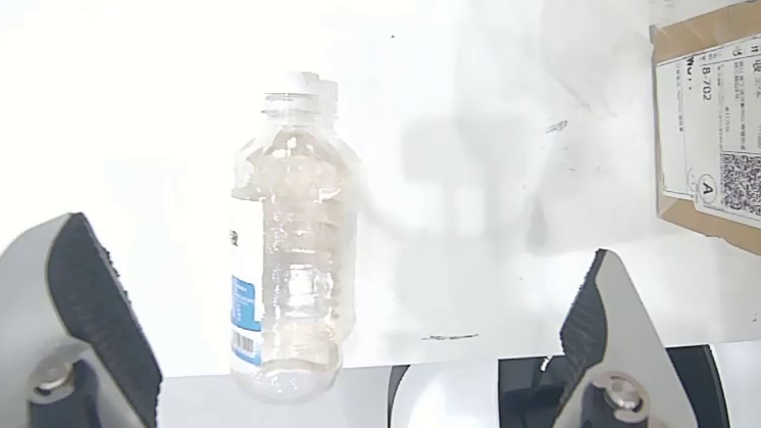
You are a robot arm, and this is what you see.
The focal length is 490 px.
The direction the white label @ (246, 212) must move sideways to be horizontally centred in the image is right.
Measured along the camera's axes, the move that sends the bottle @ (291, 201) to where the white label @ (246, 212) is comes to 22 millimetres left, 7 millimetres down and 13 millimetres back.
